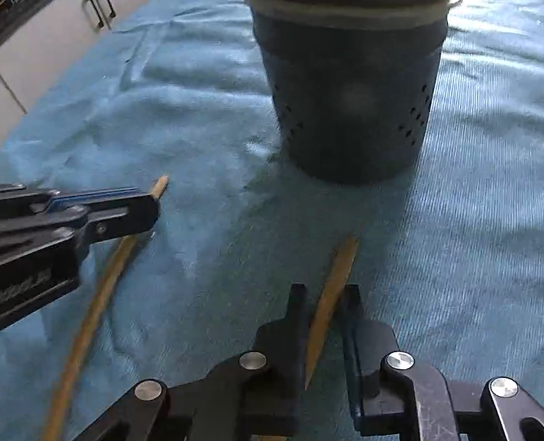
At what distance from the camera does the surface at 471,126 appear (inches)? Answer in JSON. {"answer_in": 6.1}
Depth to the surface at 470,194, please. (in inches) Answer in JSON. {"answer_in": 5.4}
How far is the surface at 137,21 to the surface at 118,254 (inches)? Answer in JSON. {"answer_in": 12.4}
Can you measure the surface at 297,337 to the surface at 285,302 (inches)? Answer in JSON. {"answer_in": 1.7}
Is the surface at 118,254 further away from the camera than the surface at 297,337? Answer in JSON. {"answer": true}
